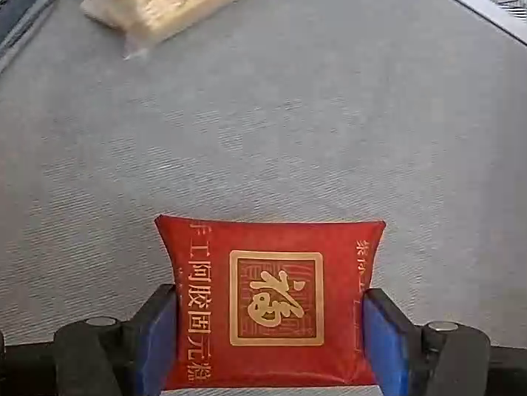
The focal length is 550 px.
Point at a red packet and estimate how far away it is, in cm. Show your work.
Location: (267, 294)
Edges: (266, 386), (270, 224)
Size in pixels = sqrt((270 - 266)^2 + (386 - 224)^2) = 162 px
True size ≈ 4.5 cm
Depth = focal length * true size / size in pixels = 550 * 4.5 / 162 = 15.3 cm
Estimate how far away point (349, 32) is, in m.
0.324
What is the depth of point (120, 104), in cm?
25.1
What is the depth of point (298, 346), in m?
0.142
